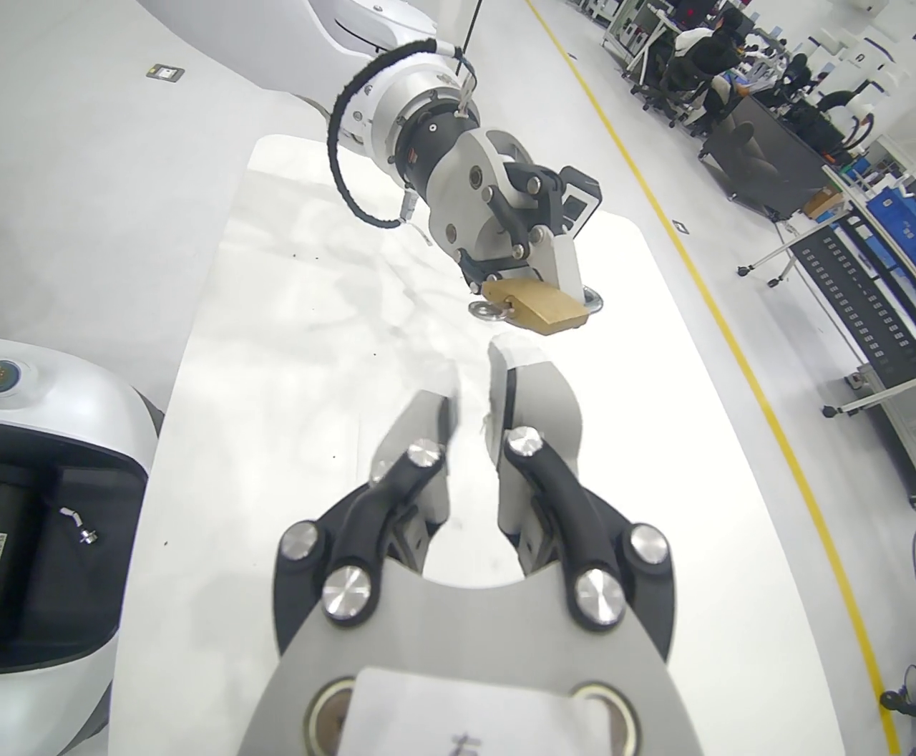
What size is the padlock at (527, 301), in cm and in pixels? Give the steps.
Actual size ≈ 5.3 cm
Edge pixels: (484, 286), (585, 323)
Size in the image = √((585 - 484)² + (323 - 286)²) = 108 px
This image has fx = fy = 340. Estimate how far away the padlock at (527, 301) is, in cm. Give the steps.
Depth = focal length × actual size / size in the image = 340 × 5.3 / 108 = 16.7 cm
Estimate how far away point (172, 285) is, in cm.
104.8
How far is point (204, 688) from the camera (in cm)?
17.3
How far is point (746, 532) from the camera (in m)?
0.346
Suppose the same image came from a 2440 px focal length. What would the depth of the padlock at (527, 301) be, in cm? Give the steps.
Depth = focal length × actual size / size in the image = 2440 × 5.3 / 108 = 119.7 cm
